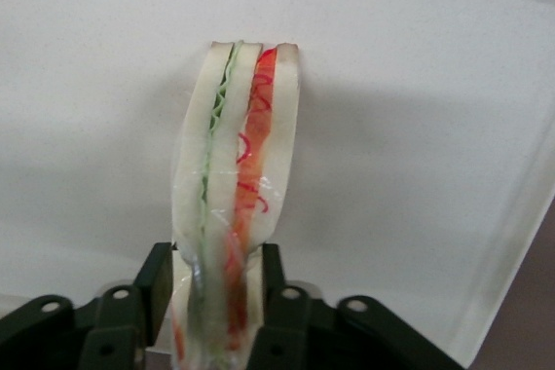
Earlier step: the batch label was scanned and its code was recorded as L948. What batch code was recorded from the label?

The recorded batch code was L948.

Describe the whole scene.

Two black gripper jaws are on either side of a sandwich in clear wrapping, with white bread and green and orange-red layers of filling. Behind it is a plain white tray-like surface with soft shadows. A darker brownish area shows past its edge at the lower right.

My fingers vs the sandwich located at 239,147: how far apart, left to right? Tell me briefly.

Something like 0.9 centimeters to the right.

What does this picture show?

A robot gripper with black jaws is around a plastic-wrapped sandwich in front of a white surface.

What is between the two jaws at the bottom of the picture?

A wrapped sandwich

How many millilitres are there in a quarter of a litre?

250 millilitres

